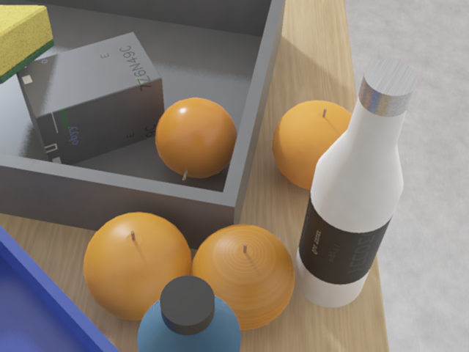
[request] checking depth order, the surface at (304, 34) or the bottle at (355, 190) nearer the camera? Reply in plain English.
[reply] The bottle at (355, 190) is nearer the lens.
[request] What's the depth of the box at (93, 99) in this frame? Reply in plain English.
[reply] The box at (93, 99) sits about 546 mm away.
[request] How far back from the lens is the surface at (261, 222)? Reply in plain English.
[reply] 567 mm or so.
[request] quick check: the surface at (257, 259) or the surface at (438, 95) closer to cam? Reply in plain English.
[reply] That's the surface at (257, 259).
